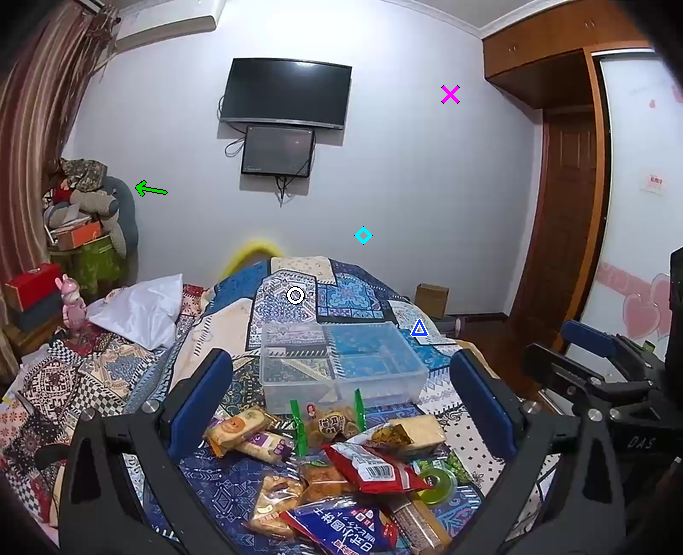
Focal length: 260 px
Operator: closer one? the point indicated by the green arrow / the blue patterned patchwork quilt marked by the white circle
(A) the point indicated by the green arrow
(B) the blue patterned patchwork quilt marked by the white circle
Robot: (B) the blue patterned patchwork quilt marked by the white circle
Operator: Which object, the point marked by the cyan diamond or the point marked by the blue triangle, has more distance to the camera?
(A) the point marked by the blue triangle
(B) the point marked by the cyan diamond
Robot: (B) the point marked by the cyan diamond
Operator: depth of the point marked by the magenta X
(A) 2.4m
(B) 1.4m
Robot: (B) 1.4m
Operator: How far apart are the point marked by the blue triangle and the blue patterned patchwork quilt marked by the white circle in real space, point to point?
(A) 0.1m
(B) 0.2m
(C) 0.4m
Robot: (C) 0.4m
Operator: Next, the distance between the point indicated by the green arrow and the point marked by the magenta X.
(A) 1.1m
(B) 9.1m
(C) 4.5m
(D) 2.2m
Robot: (D) 2.2m
